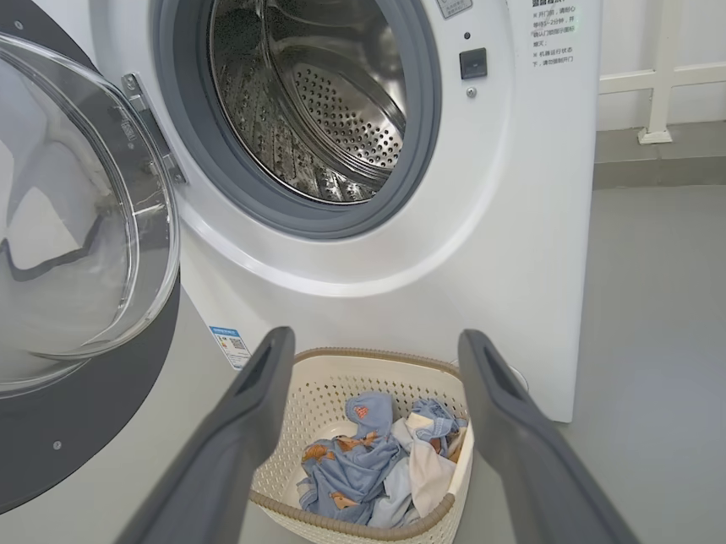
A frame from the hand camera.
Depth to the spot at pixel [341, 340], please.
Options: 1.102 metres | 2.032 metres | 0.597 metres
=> 0.597 metres
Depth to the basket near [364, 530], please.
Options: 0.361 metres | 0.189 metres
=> 0.361 metres
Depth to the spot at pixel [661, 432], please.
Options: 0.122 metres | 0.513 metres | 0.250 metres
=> 0.513 metres
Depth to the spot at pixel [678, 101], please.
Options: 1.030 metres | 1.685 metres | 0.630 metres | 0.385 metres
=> 1.030 metres
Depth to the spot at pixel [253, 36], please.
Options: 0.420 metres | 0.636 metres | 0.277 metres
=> 0.636 metres
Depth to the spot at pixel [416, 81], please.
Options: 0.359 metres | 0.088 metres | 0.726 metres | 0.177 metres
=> 0.359 metres
